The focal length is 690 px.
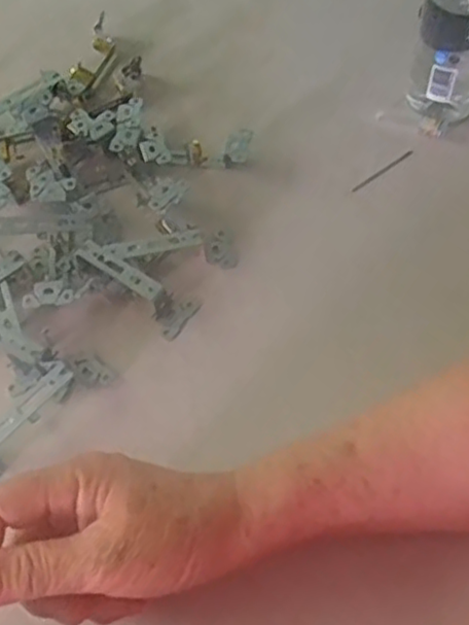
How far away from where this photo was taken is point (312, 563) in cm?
38.6

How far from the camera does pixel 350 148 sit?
0.524 metres

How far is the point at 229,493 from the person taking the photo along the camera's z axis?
13.54 inches

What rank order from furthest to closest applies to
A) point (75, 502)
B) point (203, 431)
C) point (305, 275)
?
point (305, 275), point (203, 431), point (75, 502)

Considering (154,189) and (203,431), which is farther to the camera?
(154,189)

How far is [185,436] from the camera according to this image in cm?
43.6

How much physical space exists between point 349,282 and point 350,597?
198mm

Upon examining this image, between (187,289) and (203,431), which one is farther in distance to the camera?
(187,289)

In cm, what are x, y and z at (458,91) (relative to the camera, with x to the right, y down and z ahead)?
(17.7, -17.5, 52.6)

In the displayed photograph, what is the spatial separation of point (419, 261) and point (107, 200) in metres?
0.231

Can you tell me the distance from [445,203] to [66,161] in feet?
0.950

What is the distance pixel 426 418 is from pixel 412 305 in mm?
120

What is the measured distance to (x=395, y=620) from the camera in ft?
1.228

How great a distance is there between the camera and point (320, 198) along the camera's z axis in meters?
0.505

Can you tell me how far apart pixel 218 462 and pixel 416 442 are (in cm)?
13.3

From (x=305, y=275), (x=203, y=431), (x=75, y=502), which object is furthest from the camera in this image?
(x=305, y=275)

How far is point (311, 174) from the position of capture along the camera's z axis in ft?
1.691

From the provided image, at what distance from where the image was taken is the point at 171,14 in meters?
0.614

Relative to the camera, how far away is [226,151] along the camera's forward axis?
512 millimetres

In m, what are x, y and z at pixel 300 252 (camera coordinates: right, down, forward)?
(0.048, -0.043, 0.487)

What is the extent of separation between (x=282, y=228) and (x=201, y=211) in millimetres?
63

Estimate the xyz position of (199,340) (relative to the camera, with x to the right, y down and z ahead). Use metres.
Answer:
(-0.023, 0.018, 0.459)

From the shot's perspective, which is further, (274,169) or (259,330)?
(274,169)
